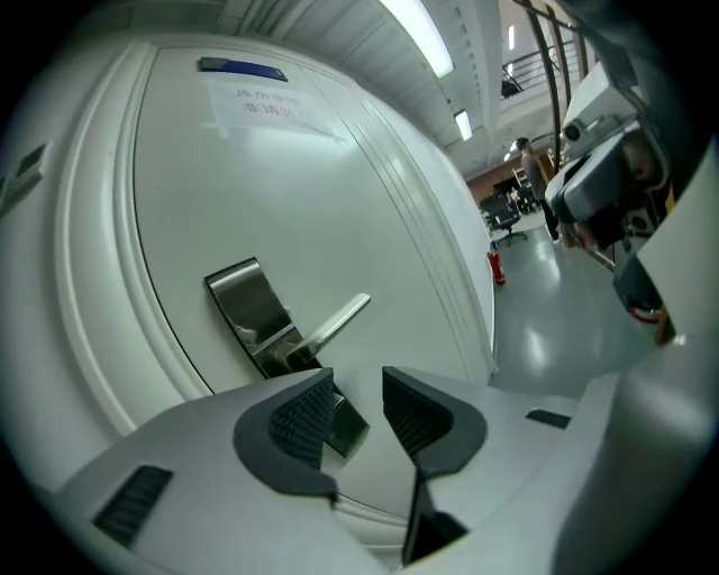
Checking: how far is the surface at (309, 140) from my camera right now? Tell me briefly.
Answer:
In this image, the depth of the surface at (309, 140) is roughly 0.323 m.
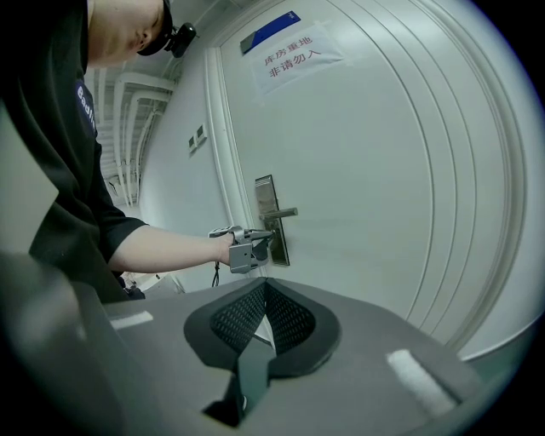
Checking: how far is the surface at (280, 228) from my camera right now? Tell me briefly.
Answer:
In this image, the depth of the surface at (280, 228) is roughly 0.442 m.
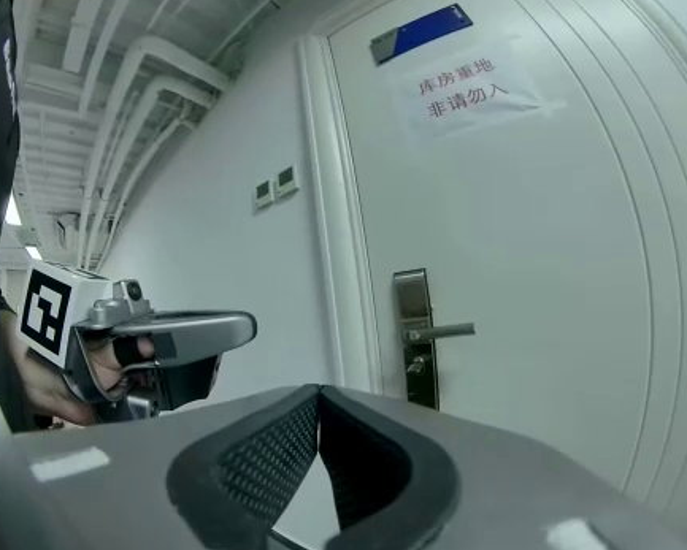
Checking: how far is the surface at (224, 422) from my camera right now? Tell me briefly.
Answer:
In this image, the depth of the surface at (224, 422) is roughly 0.069 m.
